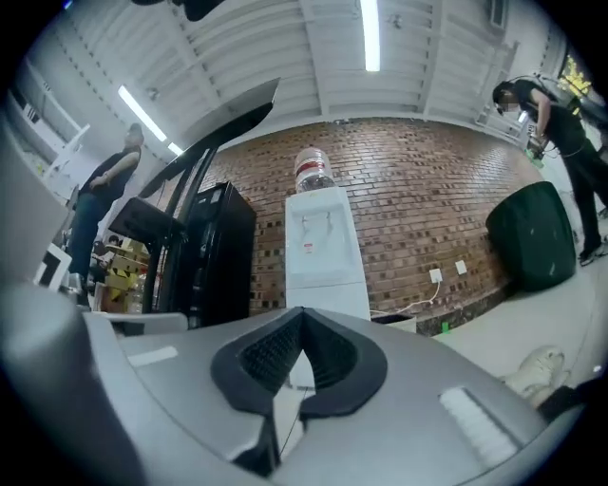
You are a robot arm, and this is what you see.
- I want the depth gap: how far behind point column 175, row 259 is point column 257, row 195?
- Approximately 78.6 cm
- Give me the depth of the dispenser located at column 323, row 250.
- Approximately 57.7 cm
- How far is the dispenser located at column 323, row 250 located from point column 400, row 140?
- Approximately 166.0 cm
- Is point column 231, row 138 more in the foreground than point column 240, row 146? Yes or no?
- Yes
